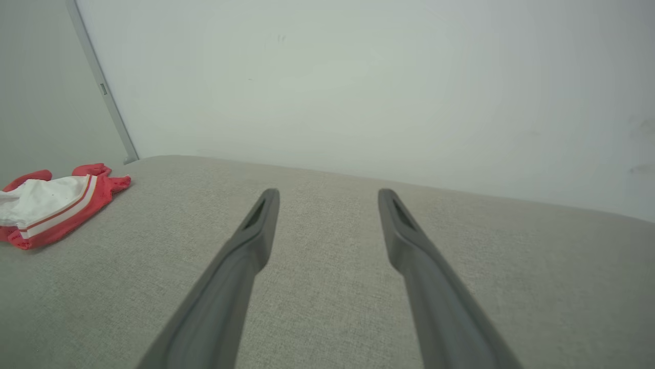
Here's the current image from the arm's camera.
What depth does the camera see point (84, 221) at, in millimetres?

Approx. 381 millimetres.

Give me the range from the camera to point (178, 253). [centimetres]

Approx. 31.0 centimetres.

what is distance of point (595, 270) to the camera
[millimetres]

Approx. 268 millimetres.

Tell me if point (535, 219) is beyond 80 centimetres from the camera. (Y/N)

N.

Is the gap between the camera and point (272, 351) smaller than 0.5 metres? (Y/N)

Y.

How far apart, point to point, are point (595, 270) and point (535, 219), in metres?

Approx. 0.099 metres.

